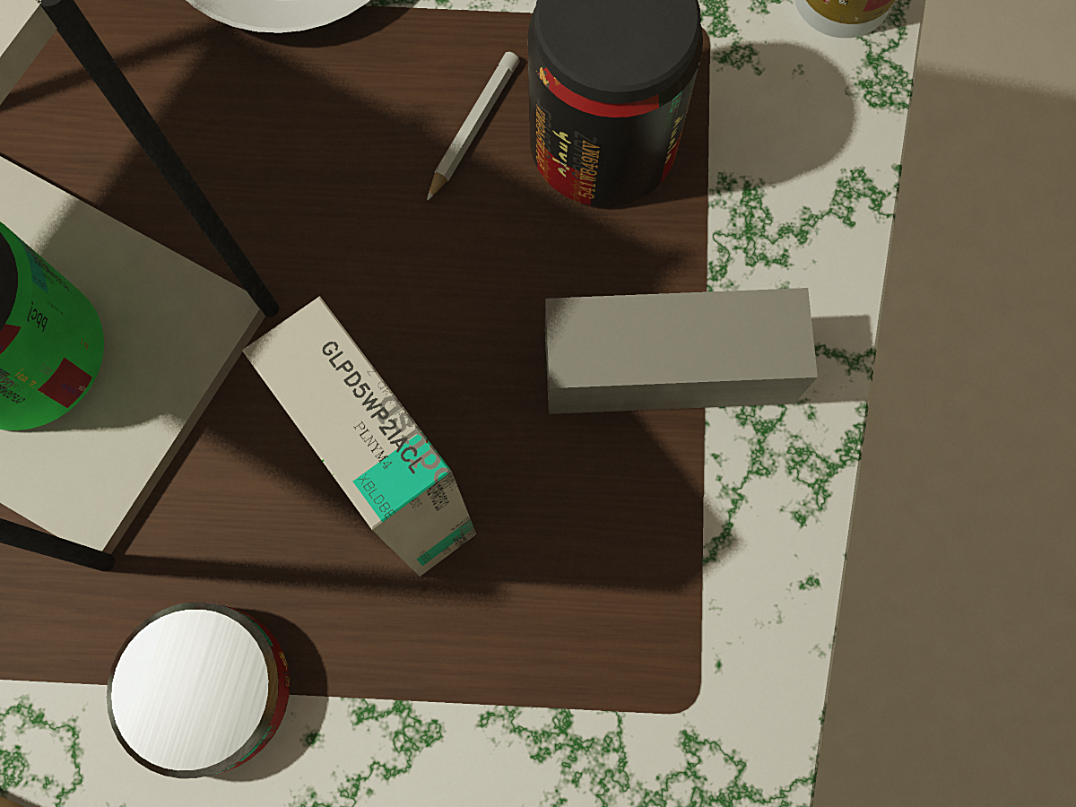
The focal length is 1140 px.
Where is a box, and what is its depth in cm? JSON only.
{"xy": [363, 436], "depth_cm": 44.4}
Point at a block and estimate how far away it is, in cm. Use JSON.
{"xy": [679, 351], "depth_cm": 58.4}
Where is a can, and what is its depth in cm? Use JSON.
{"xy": [197, 689], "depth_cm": 56.2}
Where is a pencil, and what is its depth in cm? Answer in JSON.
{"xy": [473, 122], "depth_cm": 66.6}
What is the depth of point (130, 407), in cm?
62.0
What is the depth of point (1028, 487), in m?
1.42
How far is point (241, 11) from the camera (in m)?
0.68
